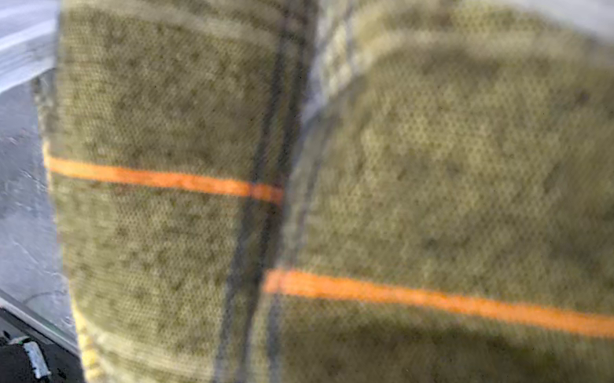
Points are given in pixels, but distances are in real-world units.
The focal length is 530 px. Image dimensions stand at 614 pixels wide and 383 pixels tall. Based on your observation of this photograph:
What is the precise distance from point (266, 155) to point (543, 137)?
33 millimetres

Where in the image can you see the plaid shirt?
(407, 296)

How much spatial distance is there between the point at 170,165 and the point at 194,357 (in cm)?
2.3

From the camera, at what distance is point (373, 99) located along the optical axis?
0.06 m

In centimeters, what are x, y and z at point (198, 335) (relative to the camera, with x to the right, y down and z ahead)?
(-1.4, 1.7, 6.7)

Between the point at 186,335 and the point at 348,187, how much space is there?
0.03 m

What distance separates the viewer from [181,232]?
0.07 metres

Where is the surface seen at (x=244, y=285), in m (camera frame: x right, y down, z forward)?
(-0.008, 0.011, 0.067)

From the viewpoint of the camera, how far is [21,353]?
48.4cm

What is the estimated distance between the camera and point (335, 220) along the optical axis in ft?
0.19

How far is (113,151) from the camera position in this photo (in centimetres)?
6.9

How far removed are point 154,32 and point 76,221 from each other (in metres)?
0.03

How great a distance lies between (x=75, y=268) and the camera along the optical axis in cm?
7.3

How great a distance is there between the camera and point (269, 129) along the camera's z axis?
2.67 inches

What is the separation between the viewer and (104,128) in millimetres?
69
